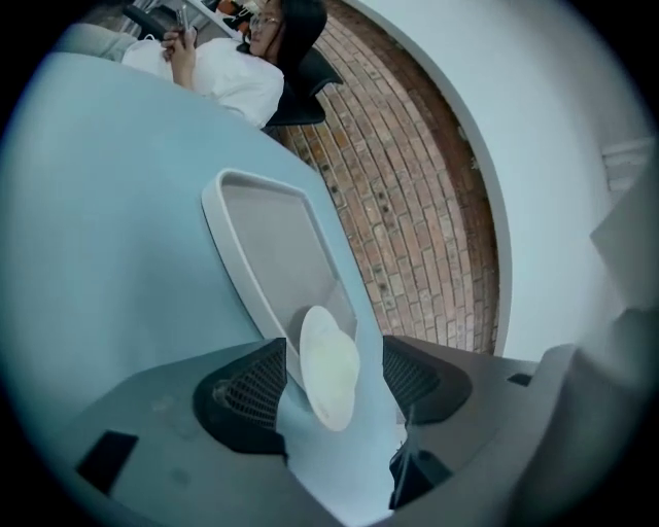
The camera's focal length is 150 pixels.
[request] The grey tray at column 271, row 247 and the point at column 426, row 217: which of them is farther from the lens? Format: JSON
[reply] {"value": "point at column 426, row 217"}
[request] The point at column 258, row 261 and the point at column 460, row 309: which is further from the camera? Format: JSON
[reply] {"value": "point at column 460, row 309"}
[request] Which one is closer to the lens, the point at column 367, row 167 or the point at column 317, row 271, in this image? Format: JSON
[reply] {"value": "point at column 317, row 271"}
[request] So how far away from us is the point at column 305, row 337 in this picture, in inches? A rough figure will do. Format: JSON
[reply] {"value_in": 6}
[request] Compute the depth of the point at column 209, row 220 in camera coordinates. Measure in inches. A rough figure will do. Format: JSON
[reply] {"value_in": 5}
